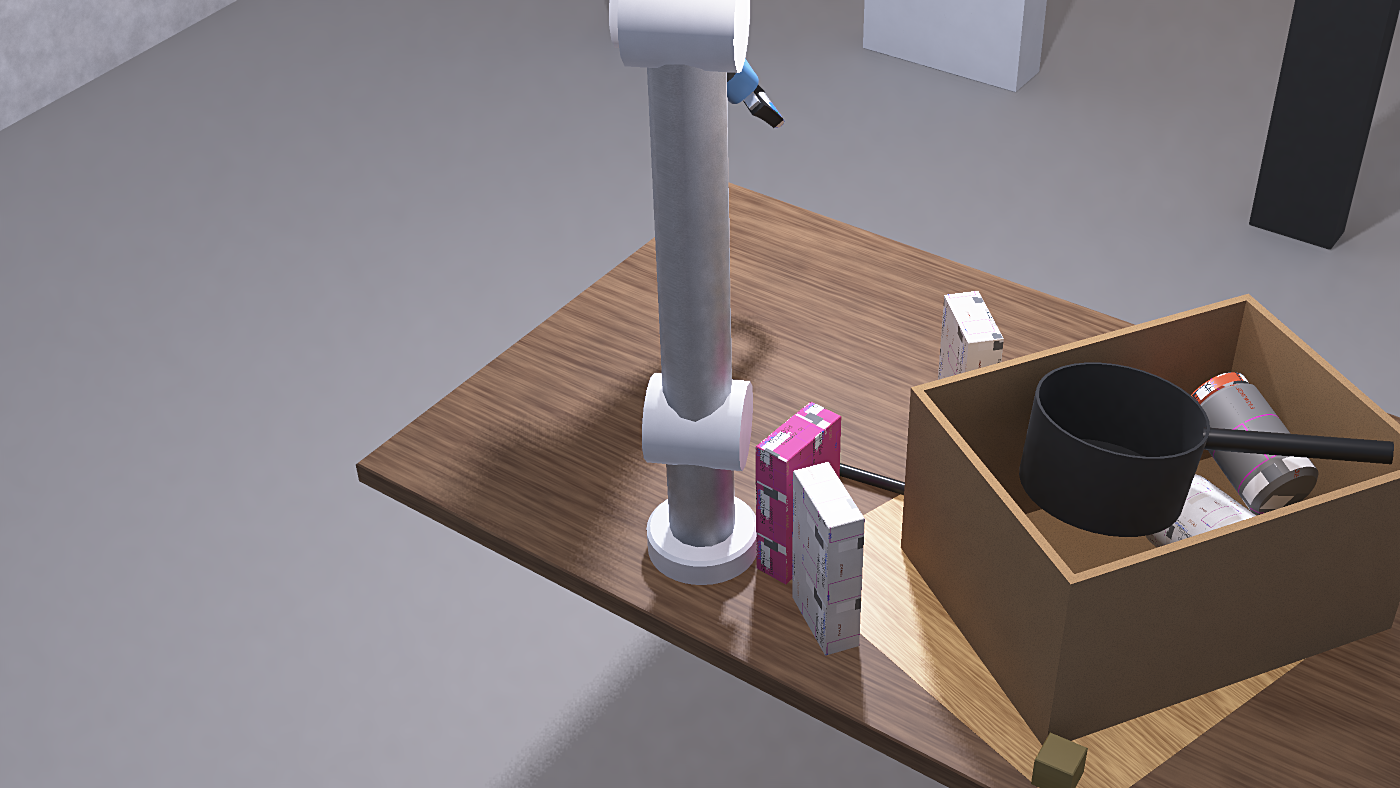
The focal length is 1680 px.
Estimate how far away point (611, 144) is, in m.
4.13
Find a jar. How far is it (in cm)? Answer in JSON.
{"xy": [1252, 470], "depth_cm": 163.0}
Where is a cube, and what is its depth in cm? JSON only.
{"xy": [1059, 763], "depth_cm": 152.5}
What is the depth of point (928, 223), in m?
3.81
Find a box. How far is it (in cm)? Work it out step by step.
Position in the image: (827, 557)
Edges: (827, 654), (829, 464)
Span in pixels = sqrt((829 - 827)**2 + (654 - 464)**2) = 190 px
True span ~ 19.6 cm
Depth = focal length * true span / span in pixels = 1680 * 19.6 / 190 = 173.3 cm
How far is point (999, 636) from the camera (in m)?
1.62
